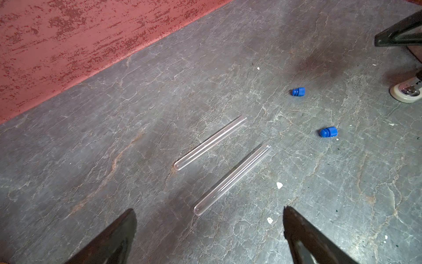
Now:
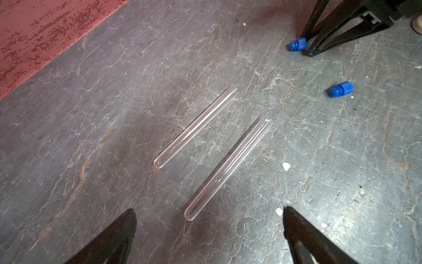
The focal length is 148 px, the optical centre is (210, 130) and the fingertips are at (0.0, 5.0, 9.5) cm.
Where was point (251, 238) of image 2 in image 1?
[245, 238]
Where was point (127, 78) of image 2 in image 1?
[159, 95]
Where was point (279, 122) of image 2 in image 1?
[277, 149]
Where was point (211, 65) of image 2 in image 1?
[228, 95]
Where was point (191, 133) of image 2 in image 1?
[206, 147]
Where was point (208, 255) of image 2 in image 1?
[209, 246]
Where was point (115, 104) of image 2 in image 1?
[148, 114]
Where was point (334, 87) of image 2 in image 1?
[323, 129]
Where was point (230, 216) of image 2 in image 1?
[230, 218]
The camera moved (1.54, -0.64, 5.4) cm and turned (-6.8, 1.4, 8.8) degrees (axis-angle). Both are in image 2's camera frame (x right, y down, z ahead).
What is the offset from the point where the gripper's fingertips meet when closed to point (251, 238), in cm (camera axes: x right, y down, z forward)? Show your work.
Same point in image 1: (245, 238)
Lens distortion: small
Without the rotation = (245, 238) rotated by (6.8, -1.4, -8.8) degrees = (252, 207)
Disparity in y = 207 − 238 = -31 px
Pixels from centre = 207 − 130 = 77 px
Depth = (focal length × move down − pixels from centre × move ahead) ÷ disparity = (148 × (-0.64) − 77 × 5.4) ÷ (-31) = (-94.72 − 415.8) ÷ (-31) = -510.52 ÷ (-31) = 16.5 cm
Right of the camera ≈ 4.6 cm
Down from the camera ≈ 11.3 cm
Offset = (right, down, depth) − fingertips = (4.6, 11.3, 16.5) − (0.0, 5.0, 9.5) = (4.6, 6.3, 7.0) cm
Would closing now pinch that exact spot? no
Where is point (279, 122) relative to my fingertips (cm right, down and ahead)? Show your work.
Same point in image 1: (277, 149)
Lens distortion: small
Without the rotation = (277, 149) rotated by (6.8, -1.4, -8.8) degrees = (273, 121)
Disparity in x = 273 − 279 = -6 px, too small to triangulate
Depth by eye ≈ 19.8 cm
Right of the camera = (x − centre x) × depth ÷ focal length = (279 − 210) × 19.8 ÷ 148 = 9.2 cm
Down from the camera = (y − centre y) × depth ÷ focal length = (122 − 130) × 19.8 ÷ 148 = -1.1 cm
Offset = (right, down, depth) − fingertips = (9.2, -1.1, 19.8) − (0.0, 5.0, 9.5) = (9.2, -6.1, 10.3) cm
Would closing now pinch that exact spot? no
